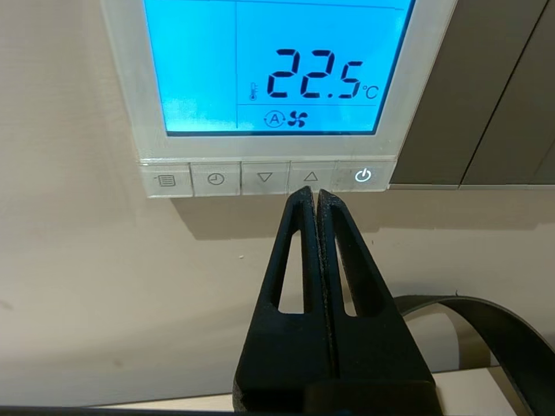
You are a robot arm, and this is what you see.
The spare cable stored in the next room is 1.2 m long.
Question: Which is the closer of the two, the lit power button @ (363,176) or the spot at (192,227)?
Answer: Closer: the lit power button @ (363,176)

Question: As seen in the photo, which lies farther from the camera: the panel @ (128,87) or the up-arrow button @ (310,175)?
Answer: The up-arrow button is further away.

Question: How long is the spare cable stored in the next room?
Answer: The spare cable is 1.2 m long.

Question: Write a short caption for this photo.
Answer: A black gripper reaches toward the buttons of a wall-mounted temperature controller.

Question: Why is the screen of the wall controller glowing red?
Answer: The screen is not red; it is glowing blue.

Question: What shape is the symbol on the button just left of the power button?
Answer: An upward-pointing triangle

